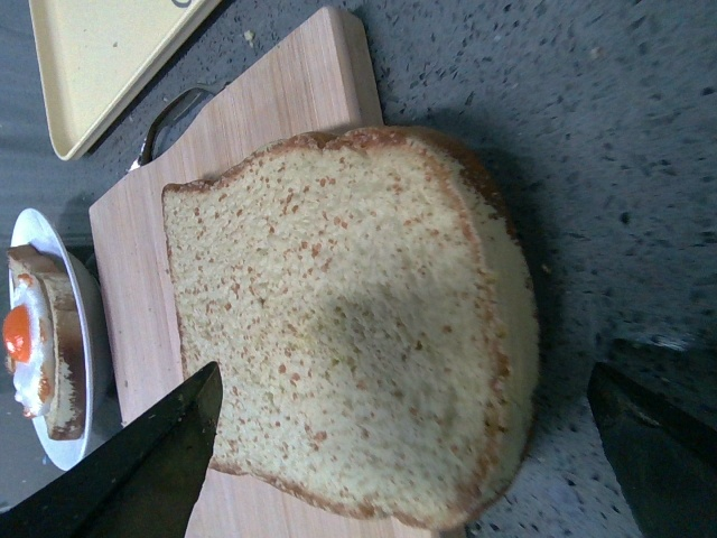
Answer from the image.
Is the plate near (34, 230) leftwards compared to the claw? -> Yes.
Along the approach direction, how far is the plate near (34, 230) past the fingertips? -> The plate near (34, 230): 23.5 centimetres.
